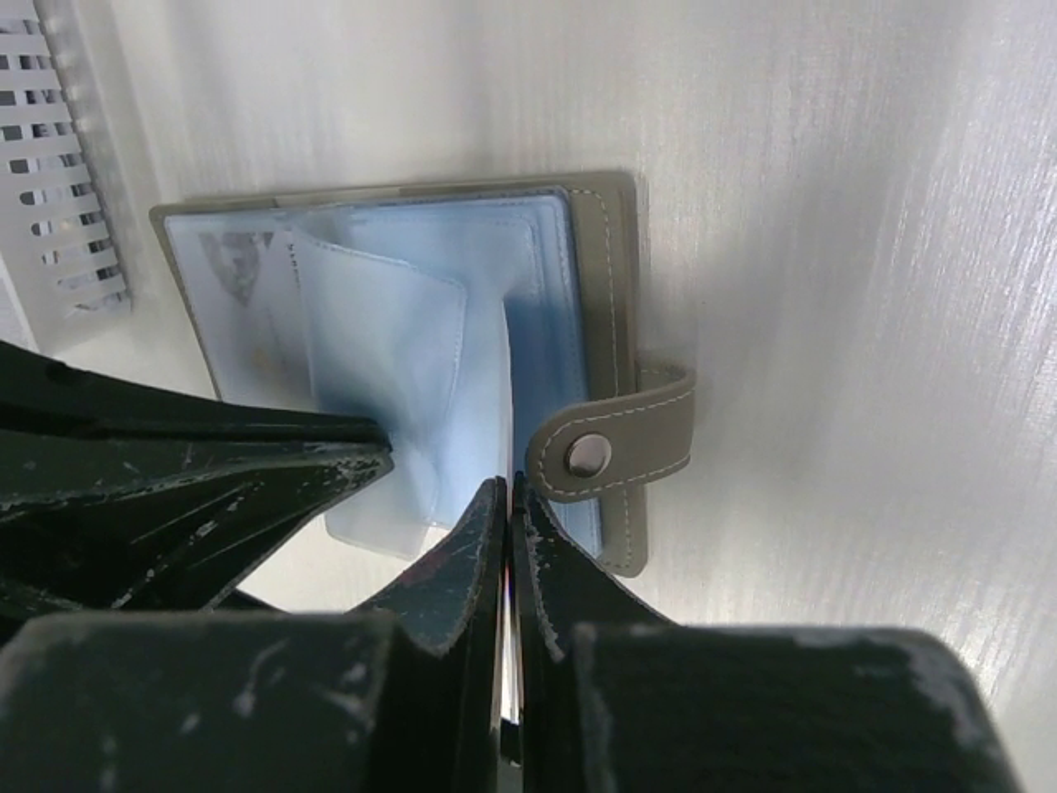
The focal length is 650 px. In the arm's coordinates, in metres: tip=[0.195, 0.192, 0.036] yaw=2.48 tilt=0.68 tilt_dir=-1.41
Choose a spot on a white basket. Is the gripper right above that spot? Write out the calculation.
White basket: at (60, 271)
Where the gripper would land: (564, 443)
Gap right in the picture ≈ -0.178 m
Gap up in the picture ≈ 0.027 m
Picture right, in the arm's axes = (cos(yaw), sin(yaw)) = (cos(2.48), sin(2.48)) = (-0.789, 0.614)
Picture up, in the arm's axes = (-sin(yaw), cos(yaw)) = (-0.614, -0.789)
Move = gap right · picture right + gap up · picture up = -0.178 · (-0.789, 0.614) + 0.027 · (-0.614, -0.789) = (0.124, -0.131) m
New position = tip + move = (0.195, 0.192) + (0.124, -0.131) = (0.319, 0.061) m
Length of the move = √(0.124² + (-0.131)²) = 0.180 m
Lined up (within 0.02 m)? 0.180 ≥ 0.02, so no
